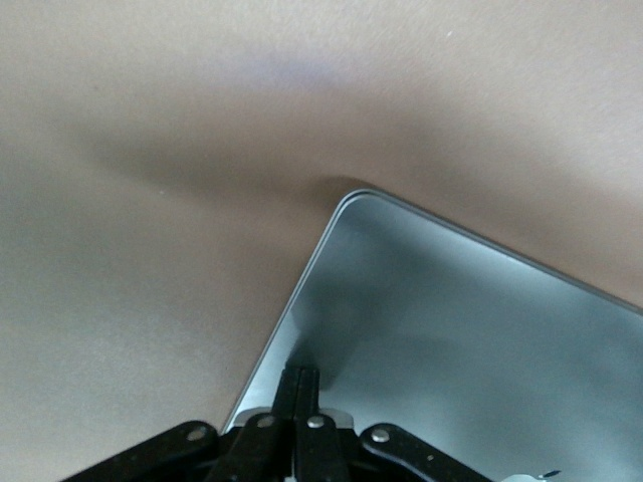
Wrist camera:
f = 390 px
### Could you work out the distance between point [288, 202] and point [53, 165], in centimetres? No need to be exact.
8 centimetres

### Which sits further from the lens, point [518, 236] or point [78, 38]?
point [518, 236]

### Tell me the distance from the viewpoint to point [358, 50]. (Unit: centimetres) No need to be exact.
11 centimetres

